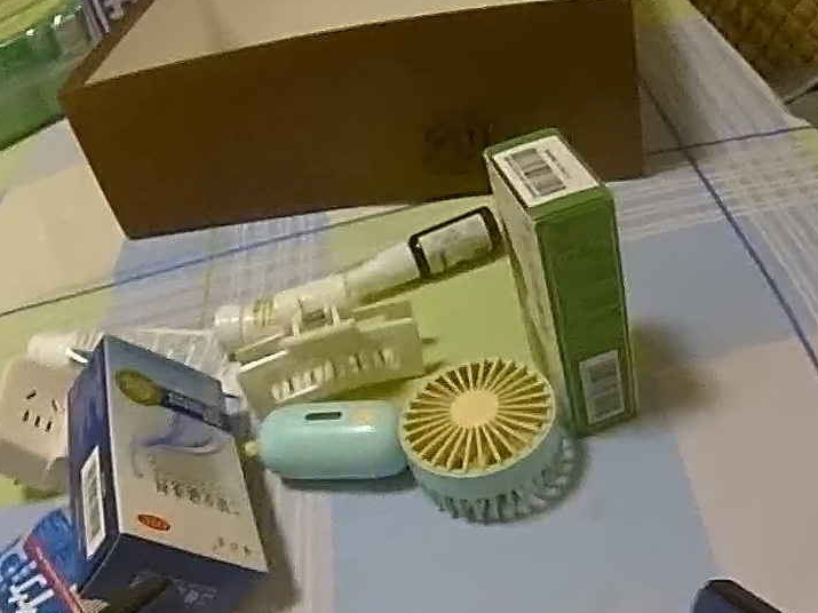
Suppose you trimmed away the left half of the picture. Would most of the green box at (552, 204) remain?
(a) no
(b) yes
b
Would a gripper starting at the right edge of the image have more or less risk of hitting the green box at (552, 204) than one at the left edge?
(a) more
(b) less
a
